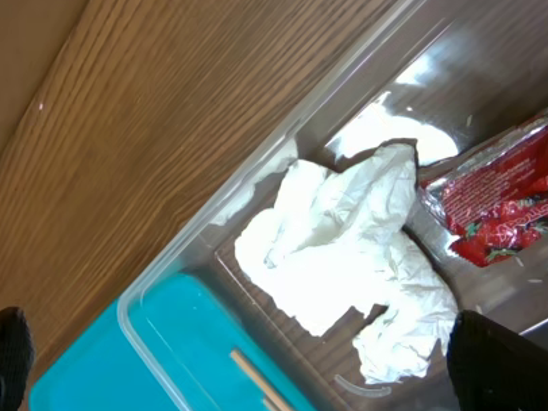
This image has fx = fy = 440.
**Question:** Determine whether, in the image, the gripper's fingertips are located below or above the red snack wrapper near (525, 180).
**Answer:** In the image, the gripper's fingertips are below the red snack wrapper near (525, 180).

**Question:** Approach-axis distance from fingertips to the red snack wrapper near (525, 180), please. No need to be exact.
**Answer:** Still 12 centimetres.

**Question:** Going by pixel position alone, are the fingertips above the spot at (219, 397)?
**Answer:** Yes.

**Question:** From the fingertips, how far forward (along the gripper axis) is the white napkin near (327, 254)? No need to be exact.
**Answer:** 14 centimetres from the fingertips.

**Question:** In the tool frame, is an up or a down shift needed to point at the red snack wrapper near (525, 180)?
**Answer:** In the gripper frame, pointing straight at the red snack wrapper near (525, 180) requires the gripper to move down.

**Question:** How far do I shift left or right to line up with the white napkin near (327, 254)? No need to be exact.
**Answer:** Approximately 5 centimetres to the right.

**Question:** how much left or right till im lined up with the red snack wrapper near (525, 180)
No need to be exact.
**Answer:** For the red snack wrapper near (525, 180): 14 centimetres to the right.

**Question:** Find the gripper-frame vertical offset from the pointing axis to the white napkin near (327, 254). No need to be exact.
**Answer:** The up/down offset of the white napkin near (327, 254) from the tool axis, in gripper coordinates, is 8 centimetres down.

